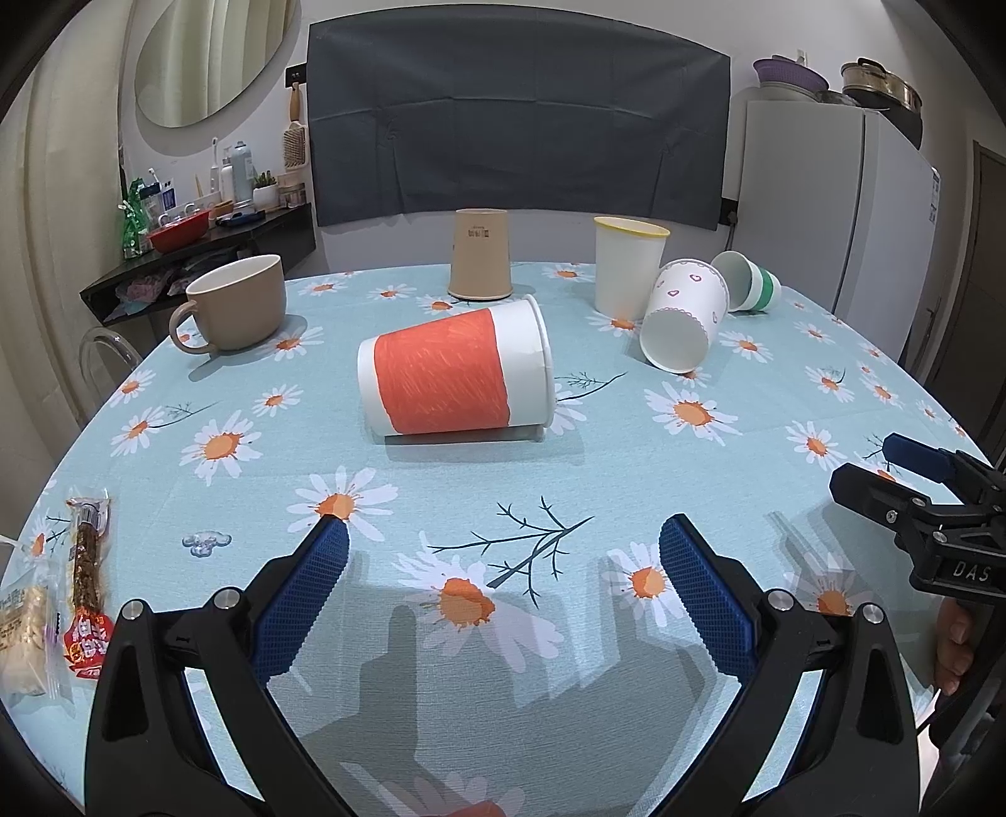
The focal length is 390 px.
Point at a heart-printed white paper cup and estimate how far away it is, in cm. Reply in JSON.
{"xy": [690, 299], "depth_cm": 25.2}
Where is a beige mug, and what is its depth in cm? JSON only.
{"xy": [236, 305], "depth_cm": 26.3}
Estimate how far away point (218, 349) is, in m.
0.291
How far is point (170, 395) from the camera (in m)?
0.237
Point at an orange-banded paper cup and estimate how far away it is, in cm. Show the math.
Pixel: (469, 370)
Edge pixels: (358, 375), (551, 359)
Size in pixels = √((551 - 358)² + (375 - 359)²) = 194 px
Physical size ≈ 9.2 cm
Distance = focal length · physical size / size in pixels = 390 · 9.2 / 194 = 18.5 cm
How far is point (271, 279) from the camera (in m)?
0.286
